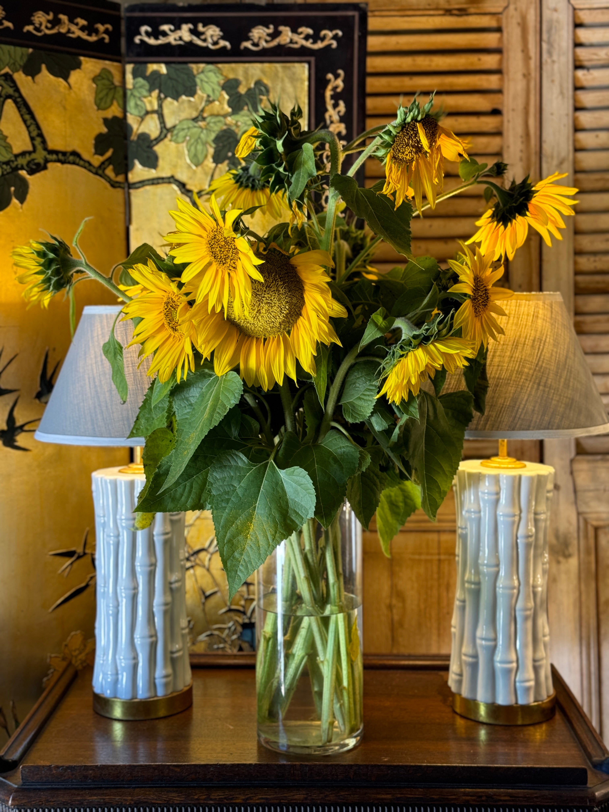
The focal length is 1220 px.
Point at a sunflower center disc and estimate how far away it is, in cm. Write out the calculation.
Location: (272, 299)
Endpoints: (254, 337), (289, 257)
Apparent span = sqrt((289 - 254)^2 + (337 - 257)^2) = 87 px
Actual span ≈ 8.9 cm
Depth = focal length * actual span / apparent span = 1220 * 8.9 / 87 = 124.8 cm
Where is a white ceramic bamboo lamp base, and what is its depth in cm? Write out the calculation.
Location: (502, 593)
Endpoints: (502, 469), (502, 723)
Apparent span = 723 - 469 = 254 px
Actual span ≈ 32.6 cm
Depth = focal length * actual span / apparent span = 1220 * 32.6 / 254 = 156.6 cm
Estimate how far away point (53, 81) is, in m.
1.891
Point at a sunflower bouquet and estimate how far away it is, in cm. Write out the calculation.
Location: (311, 369)
Endpoints: (272, 745), (360, 136)
Apparent span = sqrt((360 - 272)^2 + (745 - 136)^2) = 615 px
Actual span ≈ 66.4 cm
Depth = focal length * actual span / apparent span = 1220 * 66.4 / 615 = 131.7 cm
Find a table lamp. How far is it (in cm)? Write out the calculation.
Location: (122, 549)
Endpoints: (86, 309), (154, 715)
Apparent span = sqrt((154 - 86)^2 + (715 - 309)^2) = 412 px
Actual span ≈ 53.8 cm
Depth = focal length * actual span / apparent span = 1220 * 53.8 / 412 = 159.3 cm
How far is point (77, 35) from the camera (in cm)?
190.4
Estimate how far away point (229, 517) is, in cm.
130.0
